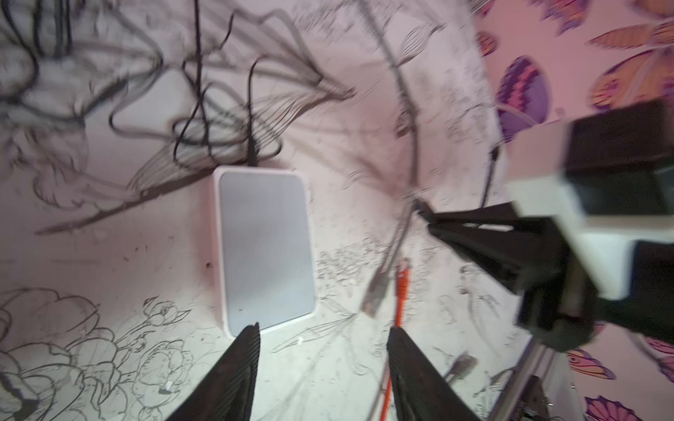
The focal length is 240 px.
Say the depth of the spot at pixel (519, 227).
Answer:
16.6 cm
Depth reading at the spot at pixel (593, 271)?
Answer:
12.6 cm
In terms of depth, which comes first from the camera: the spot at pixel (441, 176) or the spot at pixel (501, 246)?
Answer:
the spot at pixel (501, 246)
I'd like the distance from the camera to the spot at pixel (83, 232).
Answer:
12.9 cm
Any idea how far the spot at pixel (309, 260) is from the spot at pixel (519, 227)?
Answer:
15.1 cm
